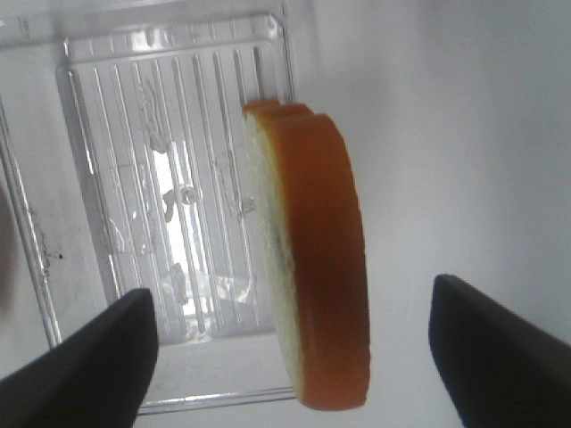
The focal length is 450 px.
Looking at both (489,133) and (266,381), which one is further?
(266,381)

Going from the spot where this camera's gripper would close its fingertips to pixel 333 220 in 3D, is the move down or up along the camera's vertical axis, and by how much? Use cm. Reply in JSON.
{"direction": "up", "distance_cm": 2.6}

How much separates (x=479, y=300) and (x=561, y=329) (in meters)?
0.22

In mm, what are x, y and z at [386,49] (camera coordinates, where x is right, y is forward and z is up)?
(54, 241, 80)

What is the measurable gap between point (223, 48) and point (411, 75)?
0.338 ft

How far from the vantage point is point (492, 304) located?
3.92 inches

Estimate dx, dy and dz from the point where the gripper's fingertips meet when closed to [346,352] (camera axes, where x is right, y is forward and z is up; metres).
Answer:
(0.017, 0.004, -0.012)

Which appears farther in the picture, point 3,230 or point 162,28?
point 3,230

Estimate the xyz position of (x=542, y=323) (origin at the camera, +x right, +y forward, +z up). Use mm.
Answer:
(156, 274, -76)

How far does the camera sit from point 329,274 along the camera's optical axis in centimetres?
11.6

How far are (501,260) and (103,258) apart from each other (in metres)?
0.23

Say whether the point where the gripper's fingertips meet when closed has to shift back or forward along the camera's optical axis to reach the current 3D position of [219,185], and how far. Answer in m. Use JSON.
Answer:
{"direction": "forward", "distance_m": 0.136}

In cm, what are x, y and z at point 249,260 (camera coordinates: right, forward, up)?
(-2.2, 26.6, -3.7)

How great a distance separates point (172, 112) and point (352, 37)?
10.6cm

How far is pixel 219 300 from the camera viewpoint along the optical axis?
0.891 ft

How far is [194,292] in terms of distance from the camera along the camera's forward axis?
270 mm

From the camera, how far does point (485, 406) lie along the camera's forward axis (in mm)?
92

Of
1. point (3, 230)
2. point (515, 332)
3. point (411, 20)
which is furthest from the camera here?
point (3, 230)

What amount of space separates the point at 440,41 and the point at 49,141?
22.1 centimetres

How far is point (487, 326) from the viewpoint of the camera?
0.295 feet

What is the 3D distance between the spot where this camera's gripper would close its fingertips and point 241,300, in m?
0.16

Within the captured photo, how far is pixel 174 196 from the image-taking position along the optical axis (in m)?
0.26

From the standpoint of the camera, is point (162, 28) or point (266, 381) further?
point (266, 381)

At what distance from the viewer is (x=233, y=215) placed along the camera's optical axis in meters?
0.26

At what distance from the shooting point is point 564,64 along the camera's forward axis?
0.795 ft

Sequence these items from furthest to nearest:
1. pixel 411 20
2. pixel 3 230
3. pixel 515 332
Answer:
pixel 3 230
pixel 411 20
pixel 515 332

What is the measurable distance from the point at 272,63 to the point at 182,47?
0.161 ft
